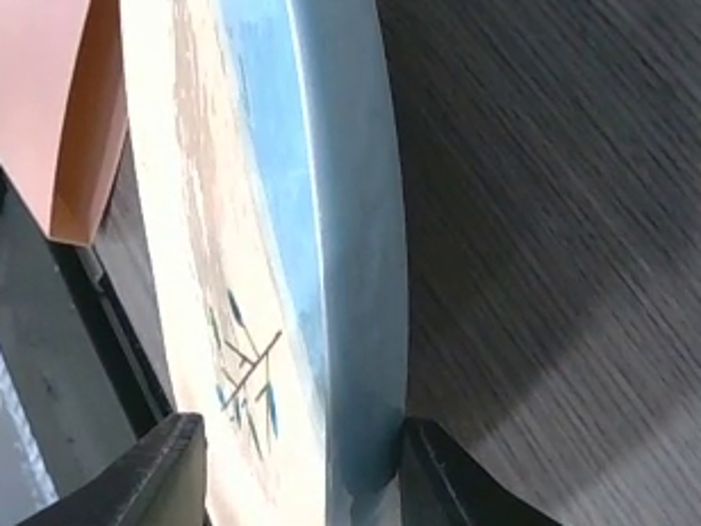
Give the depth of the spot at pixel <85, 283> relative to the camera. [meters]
Looks like 0.404 m.
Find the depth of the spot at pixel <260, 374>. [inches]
8.7 in or so.
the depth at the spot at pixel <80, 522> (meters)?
Around 0.091 m.
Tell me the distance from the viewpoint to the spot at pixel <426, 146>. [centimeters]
Close to 21.8 cm.
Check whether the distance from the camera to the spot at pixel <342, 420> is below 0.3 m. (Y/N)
Y.
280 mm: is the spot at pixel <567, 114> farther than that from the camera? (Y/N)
N.
